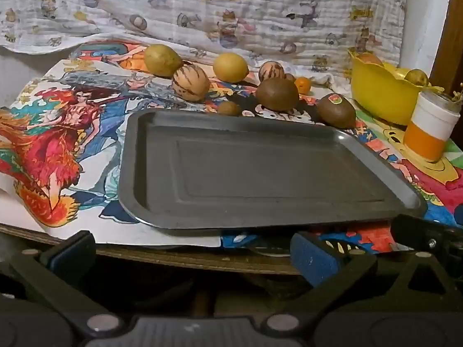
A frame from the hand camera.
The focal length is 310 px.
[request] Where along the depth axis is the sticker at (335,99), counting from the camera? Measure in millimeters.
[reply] about 429 millimeters
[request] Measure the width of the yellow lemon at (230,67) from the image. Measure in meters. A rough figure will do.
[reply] about 0.06 meters
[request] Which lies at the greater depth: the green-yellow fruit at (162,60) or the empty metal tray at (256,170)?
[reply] the green-yellow fruit
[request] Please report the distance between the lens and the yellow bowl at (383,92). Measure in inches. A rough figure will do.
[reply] about 18 inches
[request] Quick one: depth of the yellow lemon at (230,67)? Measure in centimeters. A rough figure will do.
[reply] about 51 centimeters
